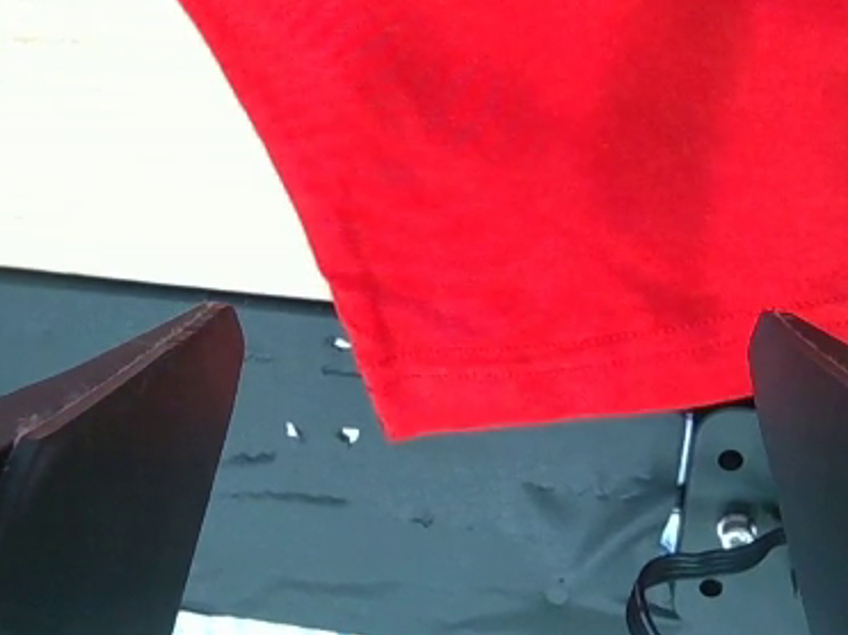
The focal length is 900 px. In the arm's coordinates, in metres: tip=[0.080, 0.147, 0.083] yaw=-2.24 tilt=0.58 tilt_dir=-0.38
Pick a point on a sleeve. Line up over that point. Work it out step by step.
Sleeve: at (641, 140)
Spot straight below the gripper: (550, 209)
Offset right in the picture: about 0.021 m
Offset up in the picture: about 0.018 m
Picture right, in the arm's axes = (cos(yaw), sin(yaw)) = (cos(-2.24), sin(-2.24)) = (-0.620, -0.784)
Picture up, in the arm's axes = (-sin(yaw), cos(yaw)) = (0.784, -0.620)
Move = offset right * picture right + offset up * picture up = 0.021 * (-0.620, -0.784) + 0.018 * (0.784, -0.620) = (0.001, -0.028) m
Goal = tip + move = (0.080, 0.147) + (0.001, -0.028) = (0.081, 0.119) m
Length of the move = sqrt(0.001^2 + (-0.028)^2) = 0.028 m
Lined up before moving (within 0.02 m)? 0.028 >= 0.02, so no
